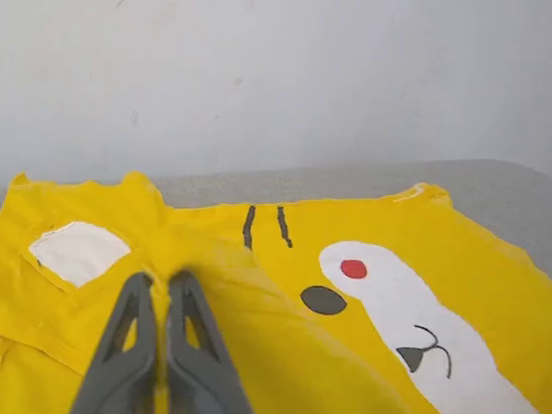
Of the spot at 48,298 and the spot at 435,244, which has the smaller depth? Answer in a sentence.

The spot at 48,298 is closest.

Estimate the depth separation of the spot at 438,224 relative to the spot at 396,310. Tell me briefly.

About 4.4 in further away.

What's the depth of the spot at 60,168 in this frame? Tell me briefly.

Estimated at 22.3 in.

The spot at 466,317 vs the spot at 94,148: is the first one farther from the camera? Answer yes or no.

no

